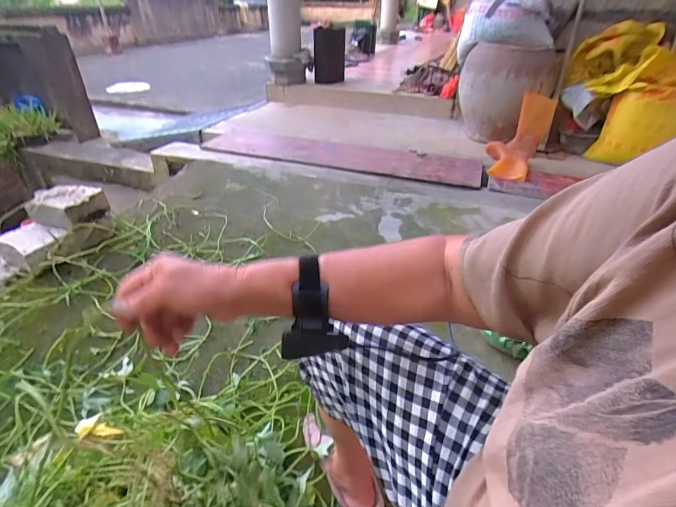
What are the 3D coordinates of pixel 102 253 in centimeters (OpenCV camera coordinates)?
(-97.2, 0.1, 157.9)

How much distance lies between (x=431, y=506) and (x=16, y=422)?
106.9 centimetres

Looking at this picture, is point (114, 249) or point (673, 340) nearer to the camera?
point (673, 340)

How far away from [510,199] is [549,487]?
7.001ft

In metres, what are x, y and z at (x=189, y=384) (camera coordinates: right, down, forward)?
(-0.402, 0.352, 1.032)

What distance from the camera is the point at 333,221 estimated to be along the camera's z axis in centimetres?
185.5

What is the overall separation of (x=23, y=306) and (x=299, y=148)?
194.1 centimetres

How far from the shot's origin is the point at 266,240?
1.606m

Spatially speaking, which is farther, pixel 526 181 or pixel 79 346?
pixel 526 181

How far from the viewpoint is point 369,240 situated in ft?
5.799

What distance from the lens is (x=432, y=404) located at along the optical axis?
43.8cm

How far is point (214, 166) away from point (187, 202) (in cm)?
75.5

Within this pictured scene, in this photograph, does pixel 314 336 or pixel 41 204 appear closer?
pixel 314 336

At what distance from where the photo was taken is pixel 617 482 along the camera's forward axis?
184 mm

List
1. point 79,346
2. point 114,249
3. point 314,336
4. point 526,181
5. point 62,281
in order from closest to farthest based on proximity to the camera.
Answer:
1. point 314,336
2. point 79,346
3. point 62,281
4. point 114,249
5. point 526,181

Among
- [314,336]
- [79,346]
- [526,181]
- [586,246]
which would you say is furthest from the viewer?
[526,181]

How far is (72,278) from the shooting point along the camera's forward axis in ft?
4.736

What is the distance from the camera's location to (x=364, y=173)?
2335mm

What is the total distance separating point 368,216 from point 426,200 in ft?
1.178

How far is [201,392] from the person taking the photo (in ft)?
3.388

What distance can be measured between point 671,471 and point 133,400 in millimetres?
1119

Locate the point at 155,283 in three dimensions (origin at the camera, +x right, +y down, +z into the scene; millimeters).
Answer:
(-179, 29, 373)

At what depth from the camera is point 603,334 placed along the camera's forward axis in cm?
22.3
